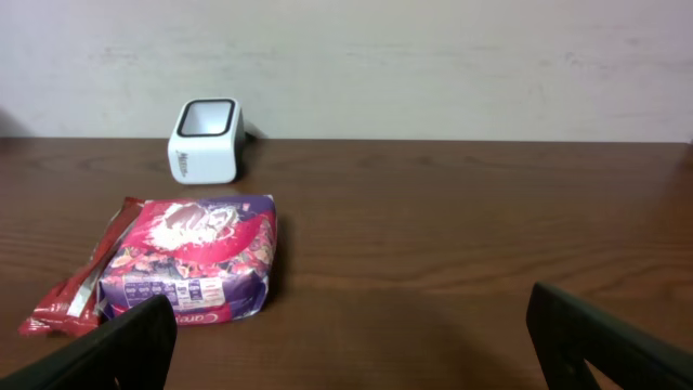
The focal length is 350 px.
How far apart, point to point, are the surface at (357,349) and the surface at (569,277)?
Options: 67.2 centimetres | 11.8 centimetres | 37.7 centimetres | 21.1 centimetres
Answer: 21.1 centimetres
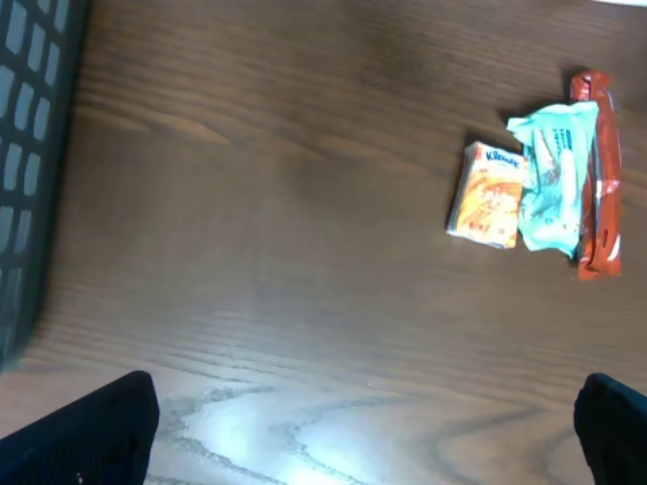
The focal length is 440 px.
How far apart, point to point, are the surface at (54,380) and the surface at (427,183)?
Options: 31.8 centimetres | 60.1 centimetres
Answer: 31.8 centimetres
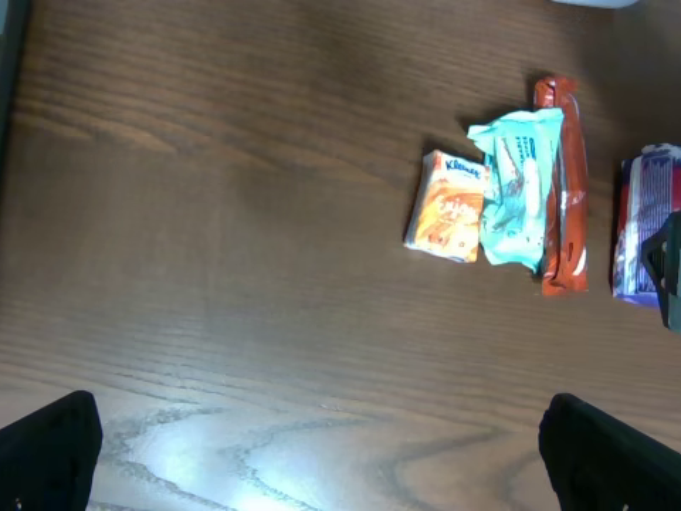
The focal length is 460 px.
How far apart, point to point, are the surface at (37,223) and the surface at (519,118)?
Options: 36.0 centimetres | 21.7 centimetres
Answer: 36.0 centimetres
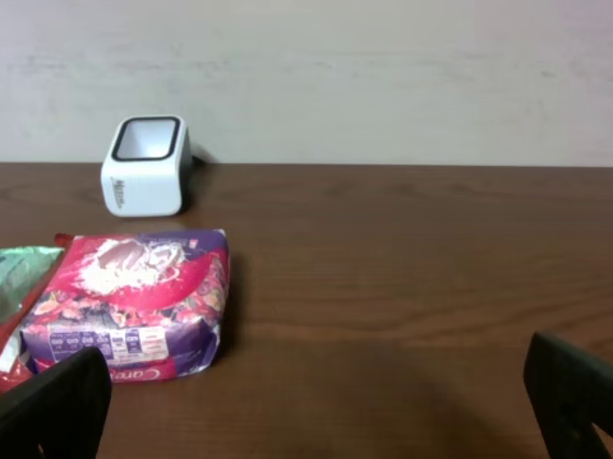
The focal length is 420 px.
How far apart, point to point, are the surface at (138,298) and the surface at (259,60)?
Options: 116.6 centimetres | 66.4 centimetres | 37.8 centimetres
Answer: 37.8 centimetres
